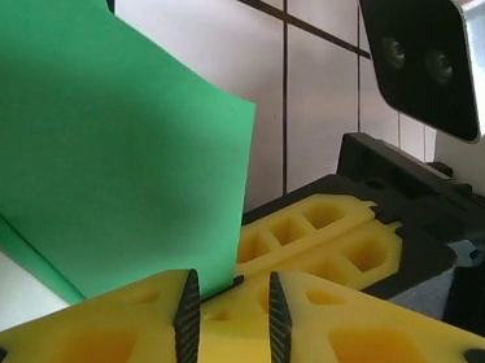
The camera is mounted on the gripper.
(1) I need the offset from my fingertips to the green paper near (109, 156) along my own left/right, up/down and forward/back axes. Give it in m. Positive means right and down and forward.
Solution: [-0.026, -0.015, +0.022]
